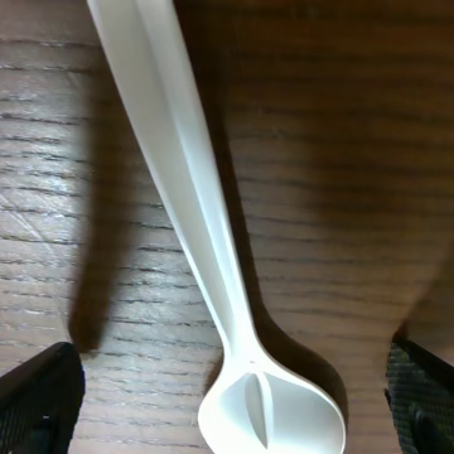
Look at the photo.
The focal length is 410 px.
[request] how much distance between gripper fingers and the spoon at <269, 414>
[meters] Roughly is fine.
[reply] Roughly 0.02 m.
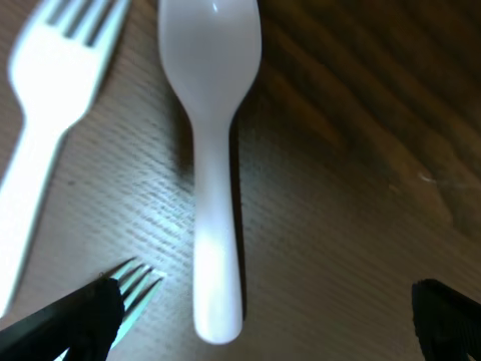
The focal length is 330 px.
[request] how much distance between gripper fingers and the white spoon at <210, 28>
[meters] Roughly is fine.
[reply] Roughly 0.09 m.
